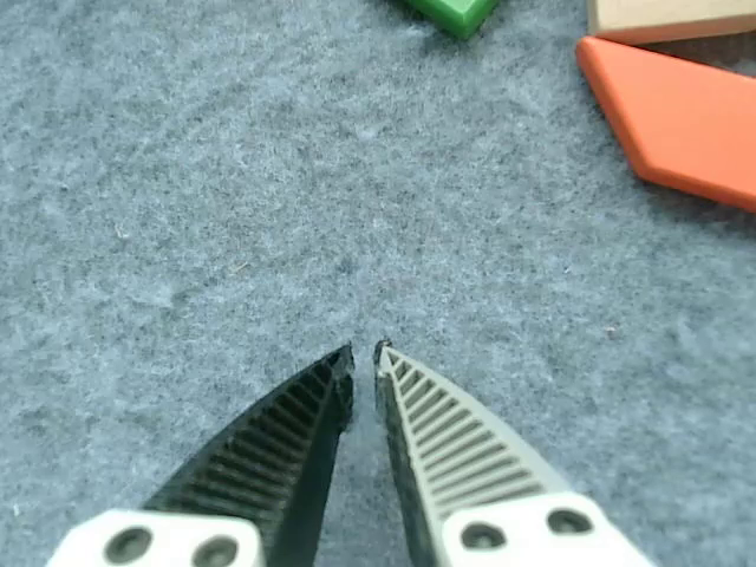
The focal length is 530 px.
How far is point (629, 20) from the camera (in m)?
0.116
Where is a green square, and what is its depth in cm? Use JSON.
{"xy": [455, 18], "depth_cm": 12.3}
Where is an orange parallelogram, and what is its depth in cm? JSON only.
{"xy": [680, 117], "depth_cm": 11.3}
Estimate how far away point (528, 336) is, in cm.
12.5
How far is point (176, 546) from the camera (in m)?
0.070
